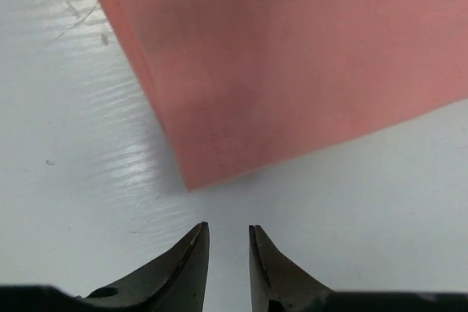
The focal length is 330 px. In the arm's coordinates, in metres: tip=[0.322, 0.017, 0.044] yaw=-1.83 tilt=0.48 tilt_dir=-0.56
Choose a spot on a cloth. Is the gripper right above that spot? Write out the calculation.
Cloth: pixel (257, 76)
Spot straight below the gripper: (220, 193)
Error right in the picture ≈ 0.019 m
Error up in the picture ≈ 0.062 m
Picture right, in the arm's axes = (cos(yaw), sin(yaw)) = (cos(-1.83), sin(-1.83)) = (-0.256, -0.967)
Picture up, in the arm's axes = (-sin(yaw), cos(yaw)) = (0.967, -0.256)
Move = error right × picture right + error up × picture up = 0.019 × (-0.256, -0.967) + 0.062 × (0.967, -0.256) = (0.055, -0.034) m
New position = tip + move = (0.322, 0.017) + (0.055, -0.034) = (0.377, -0.017) m
Length of the move = √(0.055² + (-0.034)²) = 0.065 m
Lined up (within 0.02 m)? 0.065 ≥ 0.02, so no
